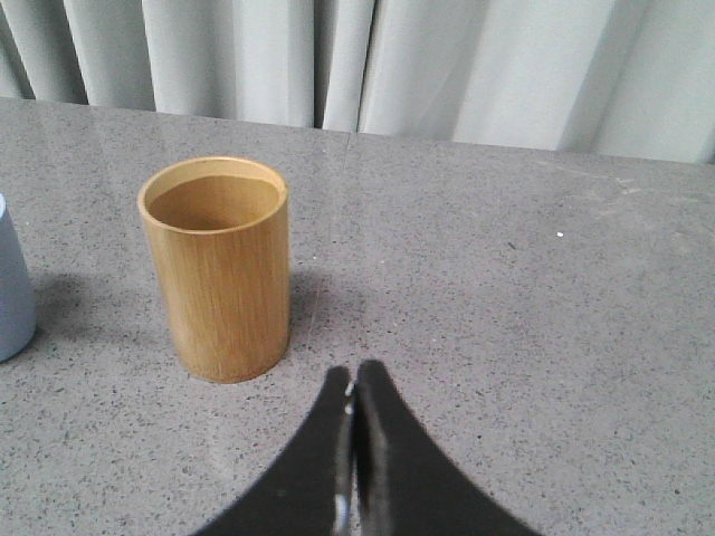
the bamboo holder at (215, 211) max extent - 5.7 inches
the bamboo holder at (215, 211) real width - 2.9 inches
